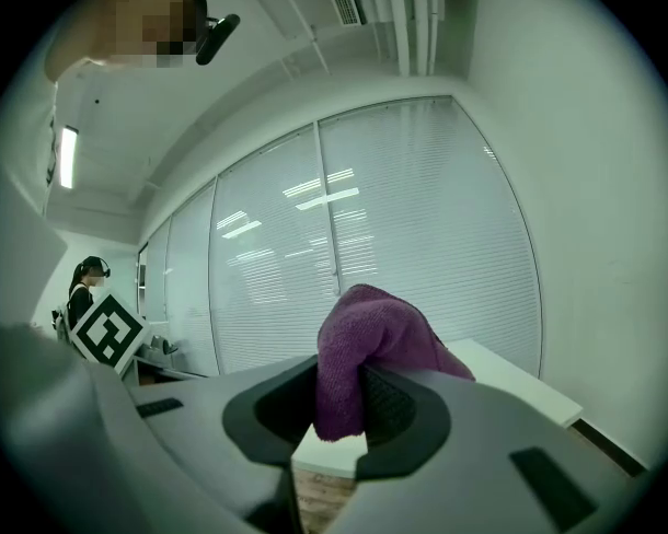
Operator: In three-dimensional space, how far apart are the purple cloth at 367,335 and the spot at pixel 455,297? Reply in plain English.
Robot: The direct distance between the purple cloth at 367,335 and the spot at pixel 455,297 works out to 813 millimeters.
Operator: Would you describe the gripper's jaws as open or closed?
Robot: Partly closed.
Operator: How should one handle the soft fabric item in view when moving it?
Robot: Grip it firmly and lift slowly.
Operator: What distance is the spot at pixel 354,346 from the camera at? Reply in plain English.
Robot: Looking through the camera, the spot at pixel 354,346 is about 90 millimeters away.
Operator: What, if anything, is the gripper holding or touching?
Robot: The gripper is holding a purple cloth.
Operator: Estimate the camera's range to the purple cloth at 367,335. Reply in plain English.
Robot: From the lens, the purple cloth at 367,335 is about 95 millimeters away.
